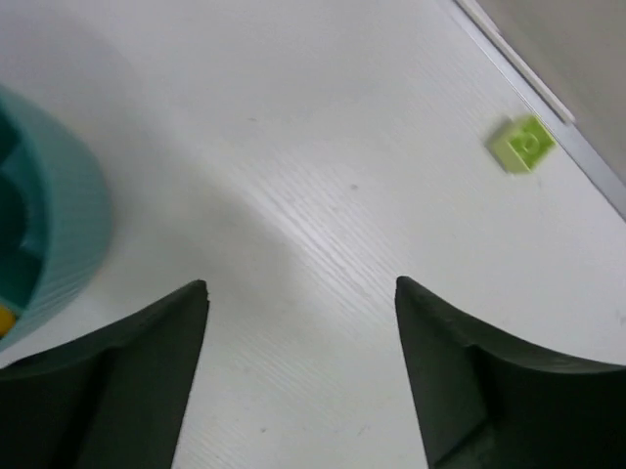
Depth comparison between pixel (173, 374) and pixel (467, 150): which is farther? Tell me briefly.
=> Looks like pixel (467, 150).
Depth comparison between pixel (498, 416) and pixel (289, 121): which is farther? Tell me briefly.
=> Looks like pixel (289, 121).
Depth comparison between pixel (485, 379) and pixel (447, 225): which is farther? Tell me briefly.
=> Looks like pixel (447, 225).
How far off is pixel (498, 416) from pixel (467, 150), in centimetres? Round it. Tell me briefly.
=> Roughly 27 cm in a straight line.
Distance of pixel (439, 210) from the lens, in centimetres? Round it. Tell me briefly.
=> I'd say 30 cm.
